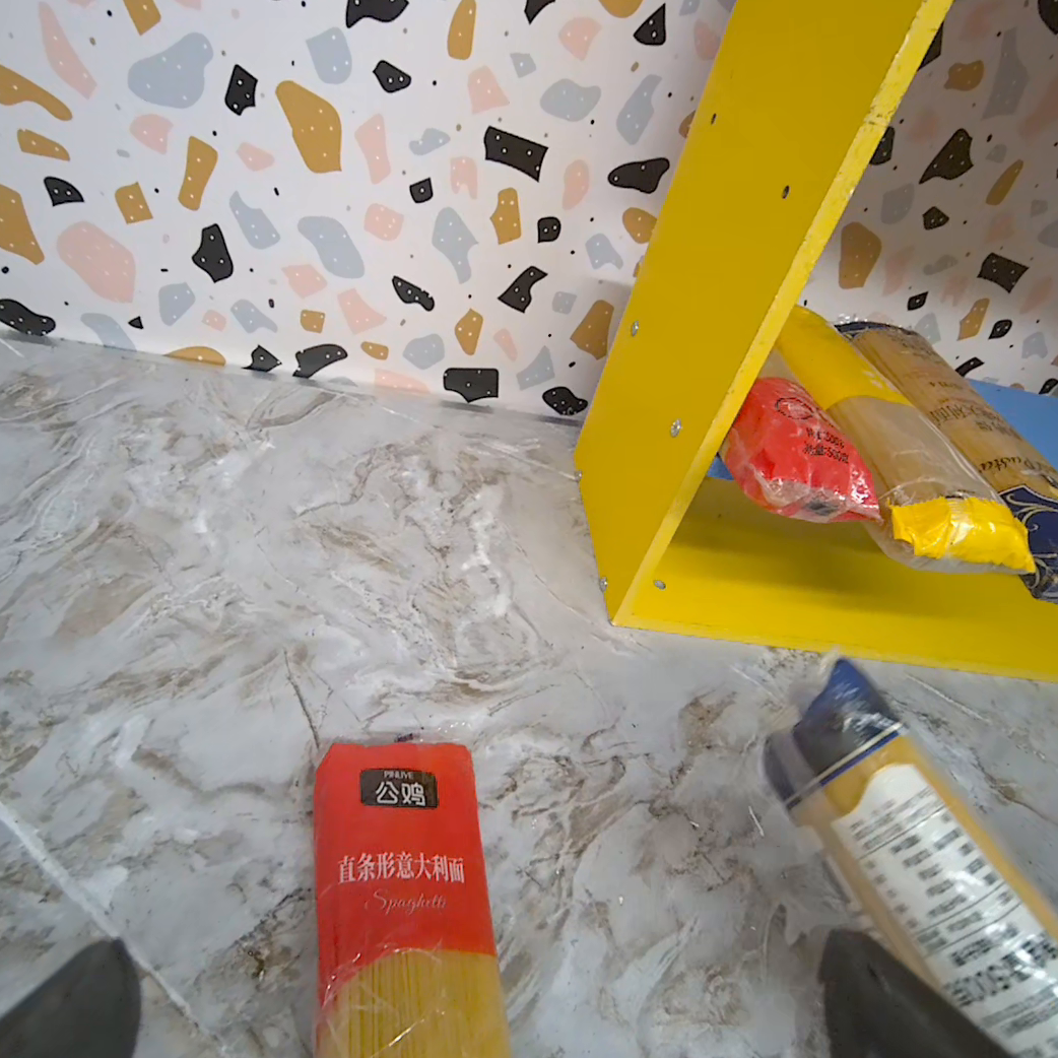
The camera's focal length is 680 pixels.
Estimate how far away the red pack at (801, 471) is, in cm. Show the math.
Actual span ≈ 8.1 cm
Edges: (742, 404), (844, 520)
Span in the image = sqrt((844 - 742)^2 + (520 - 404)^2) = 154 px
Depth = focal length * actual span / span in the image = 680 * 8.1 / 154 = 35.8 cm
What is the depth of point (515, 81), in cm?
52.0
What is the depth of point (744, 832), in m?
0.413
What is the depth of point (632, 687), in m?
0.468
